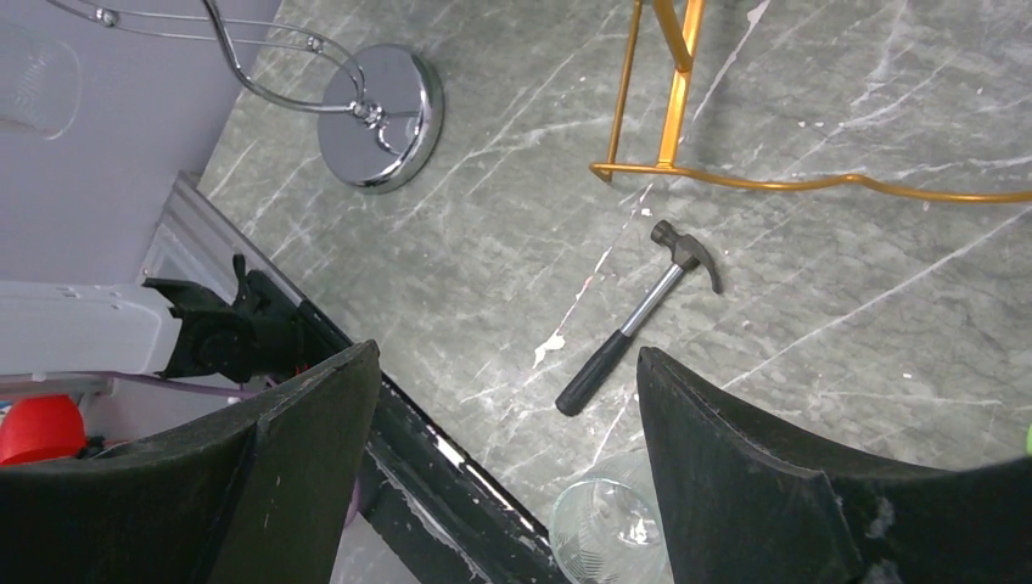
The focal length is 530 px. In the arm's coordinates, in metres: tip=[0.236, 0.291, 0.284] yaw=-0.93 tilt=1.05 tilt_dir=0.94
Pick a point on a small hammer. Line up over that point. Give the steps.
Small hammer: at (689, 254)
Where the gripper would land: (688, 349)
Gap right in the image ≈ 0.005 m
Gap up in the image ≈ 0.067 m
Image right, in the arm's axes = (cos(yaw), sin(yaw)) = (cos(-0.93), sin(-0.93)) = (0.598, -0.802)
Image up, in the arm's axes = (-sin(yaw), cos(yaw)) = (0.802, 0.598)
Move = gap right × image right + gap up × image up = 0.005 × (0.598, -0.802) + 0.067 × (0.802, 0.598) = (0.057, 0.036) m
New position = tip + move = (0.236, 0.291) + (0.057, 0.036) = (0.293, 0.327) m
Distance to move = √(0.057² + 0.036²) = 0.067 m
Lined up to begin with (within 0.02 m)? 0.067 ≥ 0.02, so no
